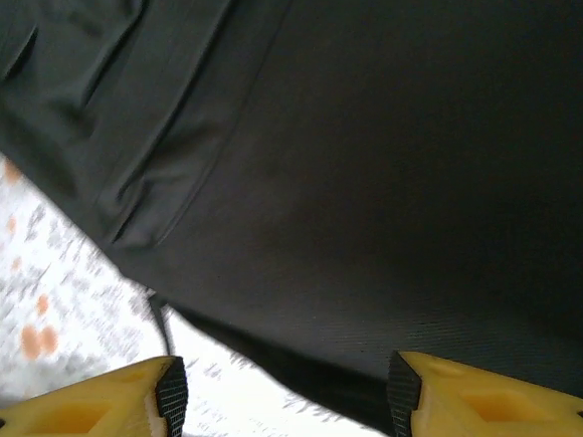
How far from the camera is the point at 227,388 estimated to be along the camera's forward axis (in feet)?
0.963

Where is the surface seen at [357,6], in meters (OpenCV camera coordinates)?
(0.024, -0.078, 0.144)

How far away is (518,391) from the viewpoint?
70 millimetres

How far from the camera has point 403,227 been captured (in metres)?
0.137

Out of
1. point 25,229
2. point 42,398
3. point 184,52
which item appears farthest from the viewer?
point 25,229

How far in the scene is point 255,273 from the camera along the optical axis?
0.160 meters

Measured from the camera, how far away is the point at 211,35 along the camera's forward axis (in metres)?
0.166

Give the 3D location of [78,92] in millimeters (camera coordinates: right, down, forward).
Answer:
(-118, -70, 214)

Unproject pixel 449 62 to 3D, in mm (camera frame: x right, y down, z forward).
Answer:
(52, -51, 129)

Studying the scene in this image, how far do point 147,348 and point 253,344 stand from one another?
0.698 feet

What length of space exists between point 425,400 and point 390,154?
0.087 m

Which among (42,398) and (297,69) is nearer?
(42,398)

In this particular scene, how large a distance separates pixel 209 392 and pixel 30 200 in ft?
0.979

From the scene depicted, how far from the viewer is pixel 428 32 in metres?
0.132

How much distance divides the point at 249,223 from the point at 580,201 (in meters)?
0.113

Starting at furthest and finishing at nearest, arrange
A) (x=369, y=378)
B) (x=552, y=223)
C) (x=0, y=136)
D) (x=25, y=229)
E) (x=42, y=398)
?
(x=25, y=229), (x=0, y=136), (x=369, y=378), (x=552, y=223), (x=42, y=398)

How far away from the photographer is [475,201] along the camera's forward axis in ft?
0.416

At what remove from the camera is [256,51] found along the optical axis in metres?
0.162

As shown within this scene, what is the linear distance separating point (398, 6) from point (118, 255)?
0.171 metres

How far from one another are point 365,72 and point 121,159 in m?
0.120

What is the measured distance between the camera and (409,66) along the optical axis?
5.32 inches

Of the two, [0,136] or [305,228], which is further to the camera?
[0,136]

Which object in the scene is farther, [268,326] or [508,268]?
[268,326]
